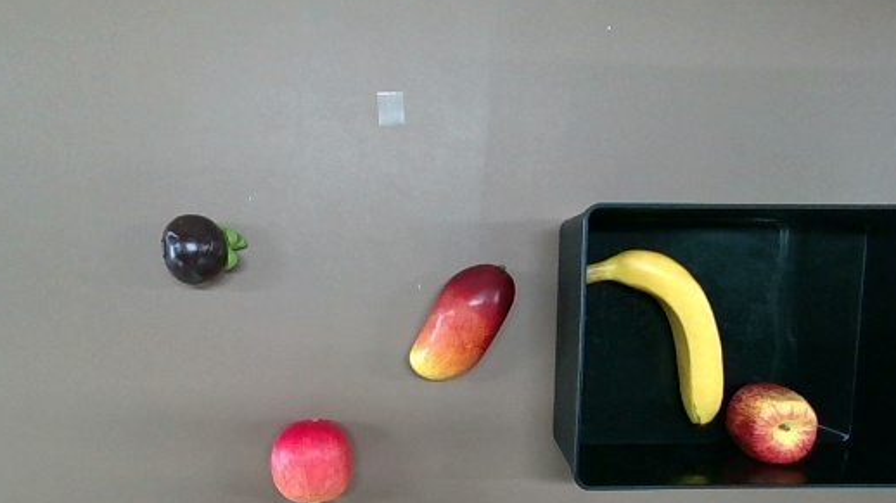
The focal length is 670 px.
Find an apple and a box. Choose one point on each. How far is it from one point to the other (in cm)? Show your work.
Apple: pixel (770, 420), depth ~ 59.9 cm
Box: pixel (812, 287), depth ~ 65.0 cm
Difference across the image ~ 14.2 cm
Depth difference = 65.0 - 59.9 = 5.1 cm
Total distance = sqrt(difference across the image**2 + depth difference**2) = sqrt(14.2**2 + 5.1**2) = 15.1 cm
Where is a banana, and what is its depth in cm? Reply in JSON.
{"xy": [647, 270], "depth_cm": 60.9}
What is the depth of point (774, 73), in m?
0.626
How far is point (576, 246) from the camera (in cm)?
56.5
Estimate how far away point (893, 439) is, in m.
0.615
